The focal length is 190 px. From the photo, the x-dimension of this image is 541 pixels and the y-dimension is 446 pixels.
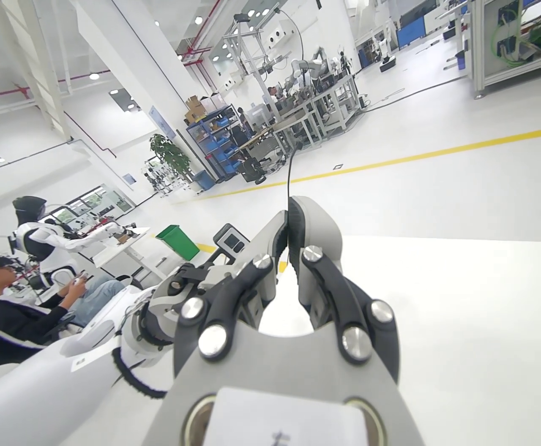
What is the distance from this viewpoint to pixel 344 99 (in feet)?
12.344

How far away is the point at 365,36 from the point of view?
5068 mm

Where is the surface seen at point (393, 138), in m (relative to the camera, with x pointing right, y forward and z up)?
(1.432, 2.513, 0.943)

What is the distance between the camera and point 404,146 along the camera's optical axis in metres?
2.215

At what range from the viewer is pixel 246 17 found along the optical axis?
3.086m

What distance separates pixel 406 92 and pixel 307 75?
1984mm

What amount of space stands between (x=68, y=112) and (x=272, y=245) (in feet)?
27.908

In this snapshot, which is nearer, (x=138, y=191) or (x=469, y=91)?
(x=469, y=91)

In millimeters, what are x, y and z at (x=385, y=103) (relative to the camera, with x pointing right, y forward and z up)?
(2002, 3804, 2127)

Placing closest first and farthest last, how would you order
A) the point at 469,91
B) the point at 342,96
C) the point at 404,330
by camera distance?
the point at 404,330, the point at 469,91, the point at 342,96

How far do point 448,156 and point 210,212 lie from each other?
11.703ft

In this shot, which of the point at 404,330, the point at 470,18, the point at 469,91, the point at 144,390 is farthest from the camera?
the point at 469,91

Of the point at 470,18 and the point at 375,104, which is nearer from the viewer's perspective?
the point at 470,18

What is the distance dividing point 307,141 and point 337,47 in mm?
2857

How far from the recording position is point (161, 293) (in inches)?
7.06

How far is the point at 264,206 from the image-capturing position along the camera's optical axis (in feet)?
8.886

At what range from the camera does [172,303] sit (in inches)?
6.58

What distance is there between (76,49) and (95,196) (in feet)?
11.952

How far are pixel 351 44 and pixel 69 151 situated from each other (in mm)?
8198

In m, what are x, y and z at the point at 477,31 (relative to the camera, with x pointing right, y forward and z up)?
(2.018, 1.974, 1.873)

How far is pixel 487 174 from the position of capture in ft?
4.489

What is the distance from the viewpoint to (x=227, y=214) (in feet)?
10.229

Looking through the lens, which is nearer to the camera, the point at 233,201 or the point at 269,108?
the point at 233,201
